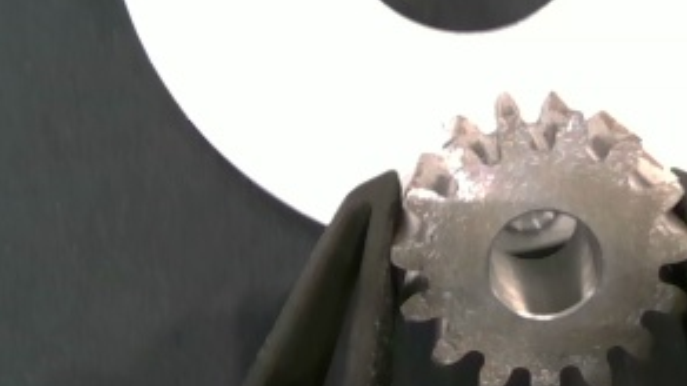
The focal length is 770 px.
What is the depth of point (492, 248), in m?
0.100
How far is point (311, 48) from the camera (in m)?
0.148
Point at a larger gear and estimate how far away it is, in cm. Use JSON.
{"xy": [525, 311], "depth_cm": 10.3}
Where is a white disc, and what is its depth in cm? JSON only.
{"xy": [321, 88], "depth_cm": 15.0}
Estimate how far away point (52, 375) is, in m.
0.169
